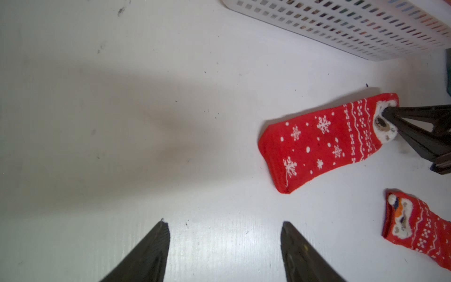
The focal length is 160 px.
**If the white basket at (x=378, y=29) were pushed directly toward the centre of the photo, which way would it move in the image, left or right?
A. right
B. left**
B. left

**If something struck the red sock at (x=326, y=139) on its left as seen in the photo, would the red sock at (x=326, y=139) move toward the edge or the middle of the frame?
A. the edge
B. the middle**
A. the edge

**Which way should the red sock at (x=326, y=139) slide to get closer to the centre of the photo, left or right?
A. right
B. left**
B. left

